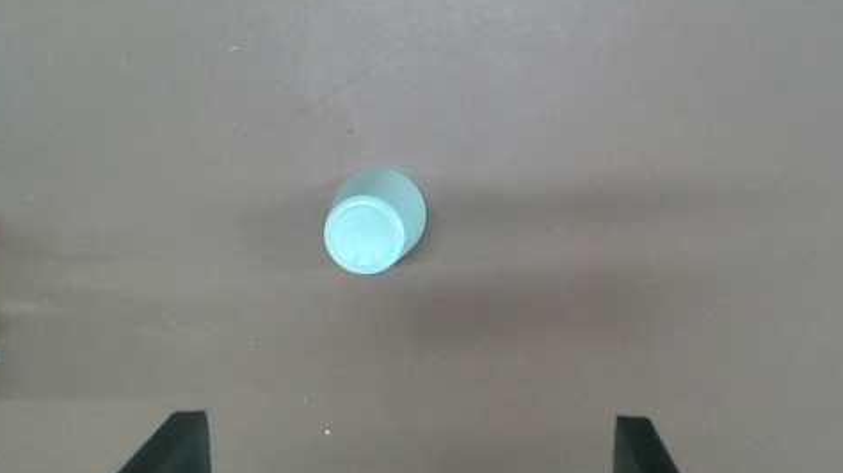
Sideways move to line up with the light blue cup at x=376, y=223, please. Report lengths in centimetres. Left by 4.7 centimetres.
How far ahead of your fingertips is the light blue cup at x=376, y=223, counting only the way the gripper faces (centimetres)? 30.8 centimetres.
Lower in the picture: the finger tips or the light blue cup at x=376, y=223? The finger tips.
